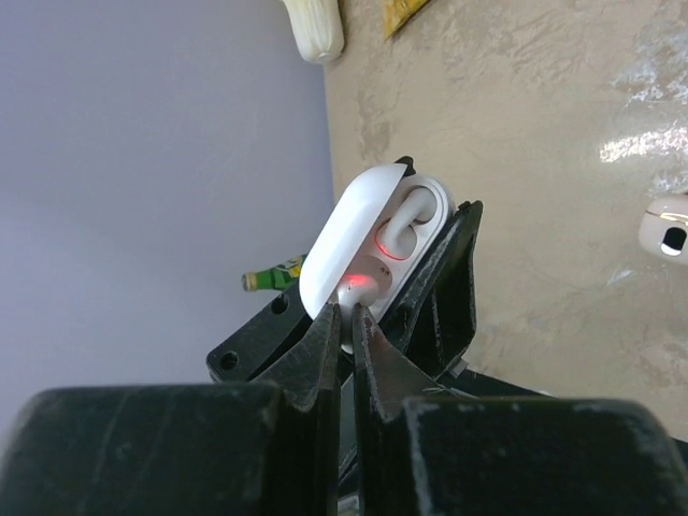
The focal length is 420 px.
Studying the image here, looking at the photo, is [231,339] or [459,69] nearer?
[231,339]

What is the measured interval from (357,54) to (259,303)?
42.7 centimetres

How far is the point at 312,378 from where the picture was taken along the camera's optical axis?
8.3 cm

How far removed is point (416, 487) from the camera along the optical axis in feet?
0.108

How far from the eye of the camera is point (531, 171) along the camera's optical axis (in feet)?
1.279

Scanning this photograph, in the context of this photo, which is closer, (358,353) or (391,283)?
(358,353)

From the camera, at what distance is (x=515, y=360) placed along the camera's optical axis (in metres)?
0.430

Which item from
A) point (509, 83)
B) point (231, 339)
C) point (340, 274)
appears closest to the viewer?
point (340, 274)

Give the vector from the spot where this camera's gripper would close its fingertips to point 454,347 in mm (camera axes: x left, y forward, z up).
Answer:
(-47, 42, -20)

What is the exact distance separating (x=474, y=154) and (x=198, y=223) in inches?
17.38

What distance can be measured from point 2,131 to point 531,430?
0.730 metres

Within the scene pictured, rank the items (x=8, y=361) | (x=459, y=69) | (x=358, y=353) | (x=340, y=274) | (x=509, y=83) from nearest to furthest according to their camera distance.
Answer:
1. (x=358, y=353)
2. (x=340, y=274)
3. (x=509, y=83)
4. (x=459, y=69)
5. (x=8, y=361)

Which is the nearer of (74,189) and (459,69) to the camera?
(459,69)

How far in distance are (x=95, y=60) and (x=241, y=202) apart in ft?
0.931

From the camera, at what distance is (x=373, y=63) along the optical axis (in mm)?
592

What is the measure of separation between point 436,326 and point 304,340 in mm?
83

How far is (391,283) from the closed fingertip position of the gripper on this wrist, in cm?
2.0

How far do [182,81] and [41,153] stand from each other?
0.736 feet

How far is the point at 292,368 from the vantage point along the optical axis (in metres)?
0.089

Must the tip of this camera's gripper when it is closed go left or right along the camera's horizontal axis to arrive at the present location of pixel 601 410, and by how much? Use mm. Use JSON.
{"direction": "right", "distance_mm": 21}

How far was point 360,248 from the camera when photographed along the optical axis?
0.490 feet

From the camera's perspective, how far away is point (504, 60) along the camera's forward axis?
1.318 feet

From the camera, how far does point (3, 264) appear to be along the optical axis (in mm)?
557

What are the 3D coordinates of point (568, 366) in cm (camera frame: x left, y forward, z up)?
(-19.4, 37.9, -9.2)

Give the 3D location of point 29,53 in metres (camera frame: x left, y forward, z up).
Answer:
(0.434, 0.562, 0.284)

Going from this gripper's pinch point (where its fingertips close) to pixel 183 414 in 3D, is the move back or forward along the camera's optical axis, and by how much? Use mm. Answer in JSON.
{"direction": "back", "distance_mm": 117}

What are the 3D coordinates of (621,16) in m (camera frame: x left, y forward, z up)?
(-0.199, 0.308, 0.183)
